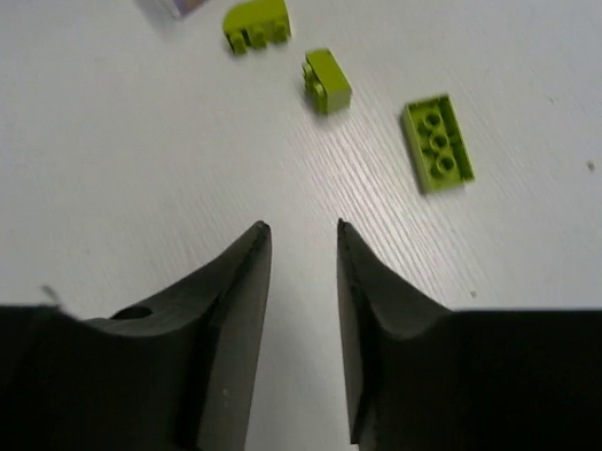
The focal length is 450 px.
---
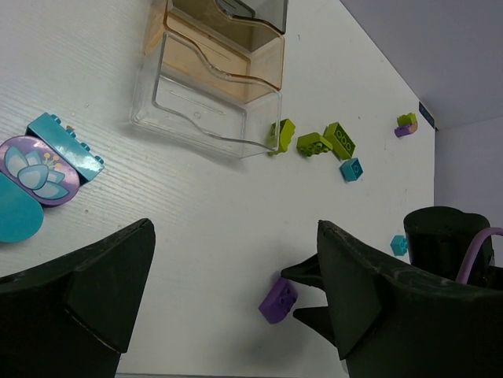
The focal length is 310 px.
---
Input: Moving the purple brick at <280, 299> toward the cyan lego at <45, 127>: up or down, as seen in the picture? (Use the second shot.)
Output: Up.
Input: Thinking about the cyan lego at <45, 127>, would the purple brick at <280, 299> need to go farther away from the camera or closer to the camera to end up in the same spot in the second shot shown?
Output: Closer.
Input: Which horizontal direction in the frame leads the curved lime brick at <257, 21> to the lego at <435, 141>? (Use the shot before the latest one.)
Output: Right.
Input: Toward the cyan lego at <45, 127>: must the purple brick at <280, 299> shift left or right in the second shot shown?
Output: Left.
